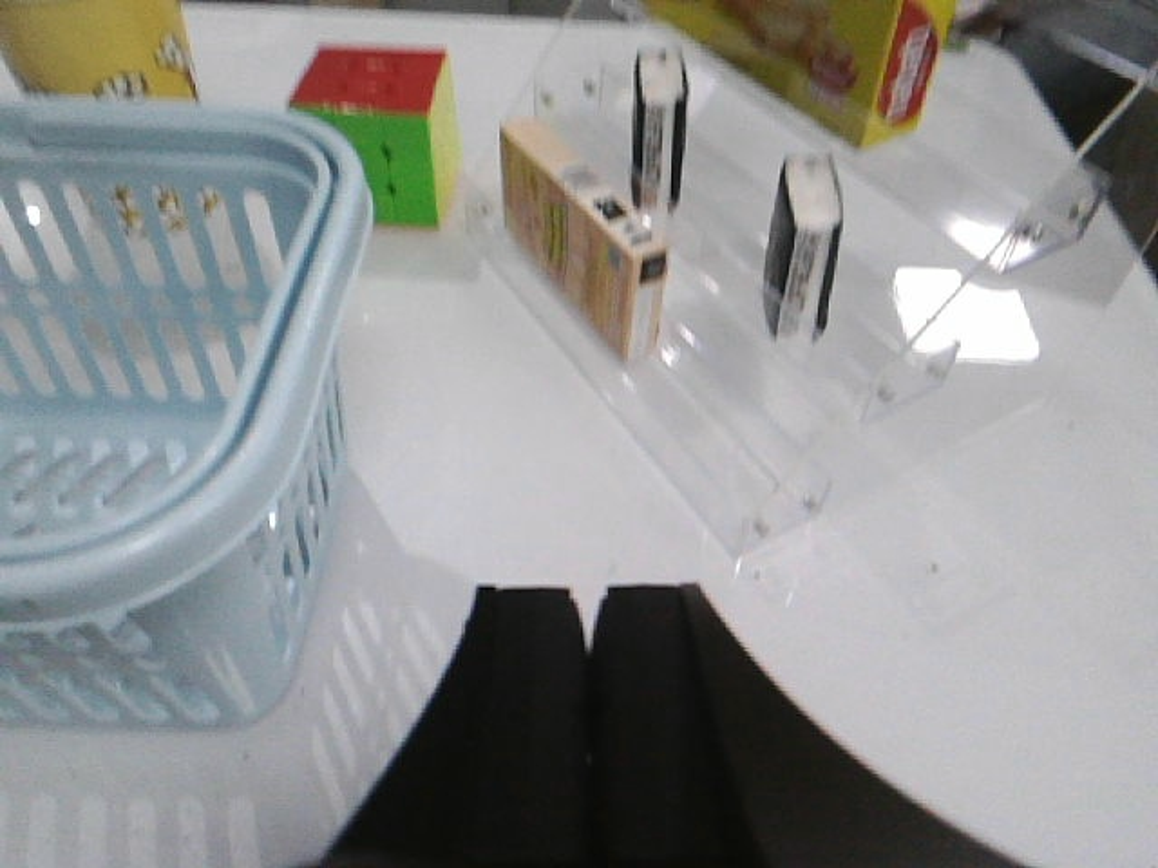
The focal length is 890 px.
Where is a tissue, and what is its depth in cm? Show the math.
Location: (800, 245)
Edges: (790, 335), (816, 154)
Span in the image = sqrt((816 - 790)**2 + (335 - 154)**2) = 183 px
Actual span ~ 8.5 cm
Depth = focal length * actual span / span in the image = 890 * 8.5 / 183 = 41.3 cm
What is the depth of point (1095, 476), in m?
0.489
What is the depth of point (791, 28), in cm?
43.4
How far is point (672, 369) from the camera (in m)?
0.533
